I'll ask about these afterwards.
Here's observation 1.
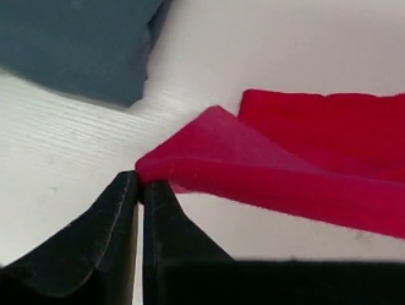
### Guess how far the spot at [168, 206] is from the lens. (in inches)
4.4 inches

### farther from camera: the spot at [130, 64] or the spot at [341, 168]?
the spot at [341, 168]

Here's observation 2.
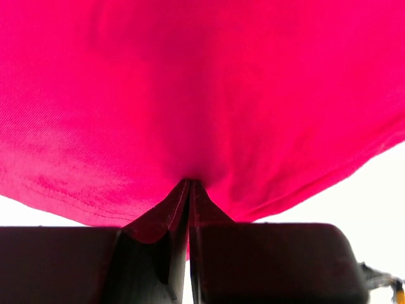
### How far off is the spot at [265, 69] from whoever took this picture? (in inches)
4.2 inches

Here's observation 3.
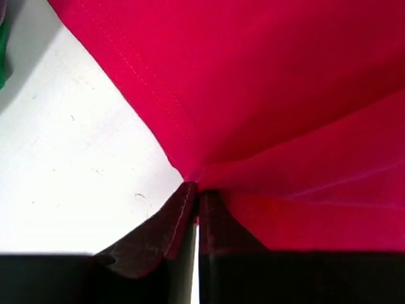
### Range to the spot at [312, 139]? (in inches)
5.9 inches

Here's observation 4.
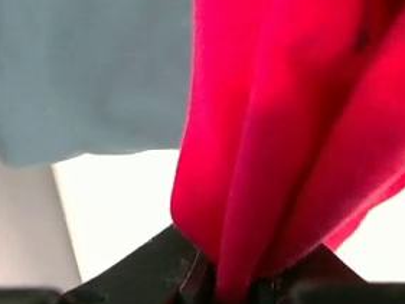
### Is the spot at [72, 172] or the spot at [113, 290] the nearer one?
the spot at [113, 290]

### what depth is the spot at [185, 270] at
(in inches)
3.5 inches

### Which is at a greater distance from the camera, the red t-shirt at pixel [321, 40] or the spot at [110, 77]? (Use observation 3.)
the spot at [110, 77]

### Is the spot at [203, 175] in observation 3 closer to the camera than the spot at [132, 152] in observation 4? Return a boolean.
true

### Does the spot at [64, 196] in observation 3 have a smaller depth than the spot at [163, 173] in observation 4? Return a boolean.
true

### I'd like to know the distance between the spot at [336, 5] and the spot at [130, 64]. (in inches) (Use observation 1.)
8.7 inches

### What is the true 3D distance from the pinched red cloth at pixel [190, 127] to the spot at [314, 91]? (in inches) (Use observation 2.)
2.4 inches

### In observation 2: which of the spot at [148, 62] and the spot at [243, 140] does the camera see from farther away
the spot at [243, 140]

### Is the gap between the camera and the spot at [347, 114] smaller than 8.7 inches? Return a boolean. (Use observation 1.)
false

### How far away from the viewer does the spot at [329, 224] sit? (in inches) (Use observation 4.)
3.7 inches

